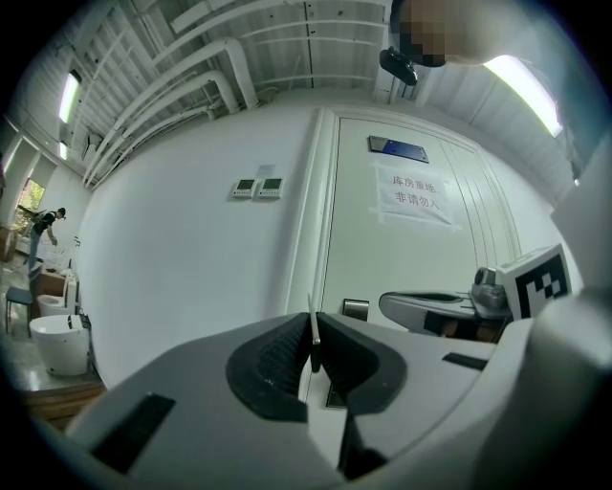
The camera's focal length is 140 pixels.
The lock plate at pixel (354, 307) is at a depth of 35.4 centimeters.
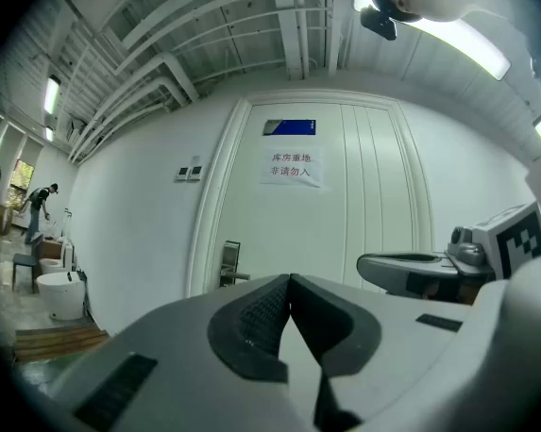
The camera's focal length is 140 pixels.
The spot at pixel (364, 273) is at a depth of 12.6 centimeters.
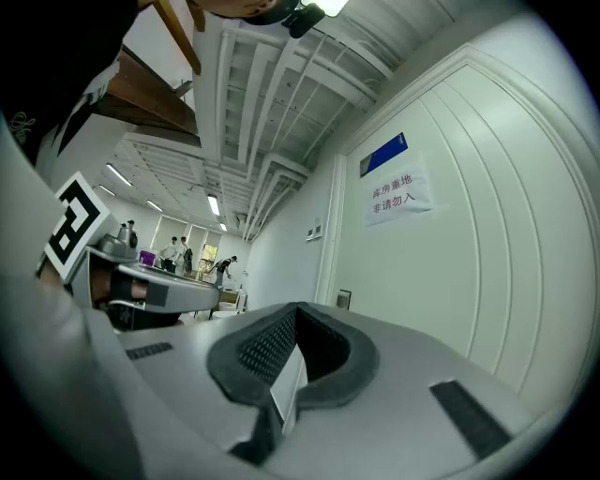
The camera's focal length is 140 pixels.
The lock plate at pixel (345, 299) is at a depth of 54.7 centimeters.
